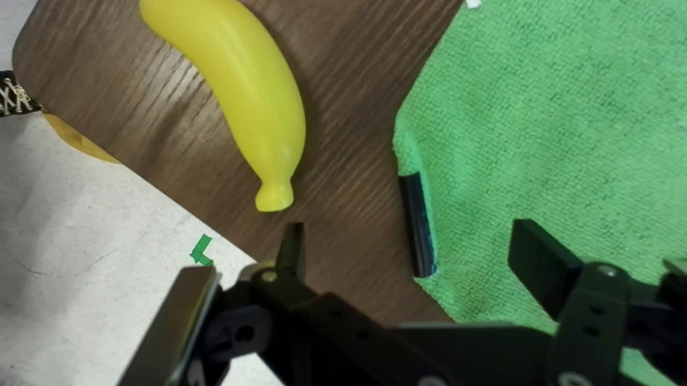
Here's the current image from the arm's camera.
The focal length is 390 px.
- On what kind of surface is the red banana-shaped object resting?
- The banana-shaped object is yellow rather than red, and it rests on a brown wood-grain surface.
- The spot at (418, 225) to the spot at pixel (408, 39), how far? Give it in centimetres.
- The distance is about 8.0 cm.
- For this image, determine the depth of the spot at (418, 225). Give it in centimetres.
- It's roughly 17.7 cm from the lens.
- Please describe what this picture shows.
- A black gripper is positioned over a brown wood-grain surface holding a banana-shaped object, a green cloth and a small dark object at the edge of the cloth.
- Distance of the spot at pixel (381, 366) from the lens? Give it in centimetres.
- About 7.4 cm.
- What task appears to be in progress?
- Handling objects on a tabletop
